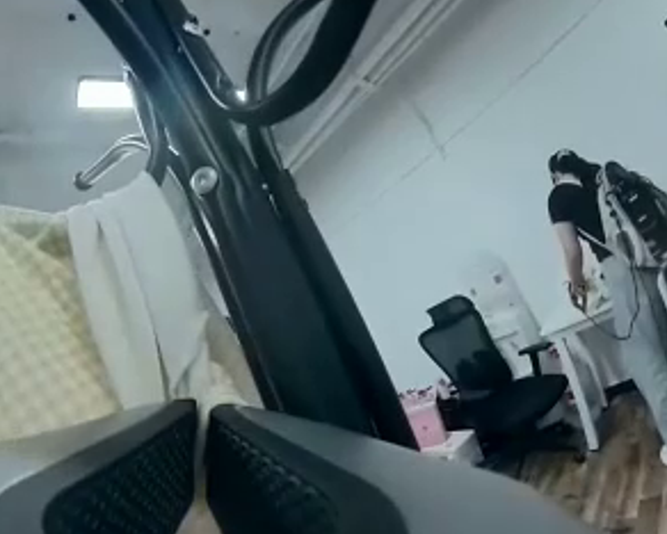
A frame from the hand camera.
Need depth of the point at 503,30 from the camera. 2.13 meters
At what distance from the camera does the point at 467,23 appear? 2.27 meters
Which is nearest the camera out of the point at 371,138 and the point at 352,92? The point at 352,92
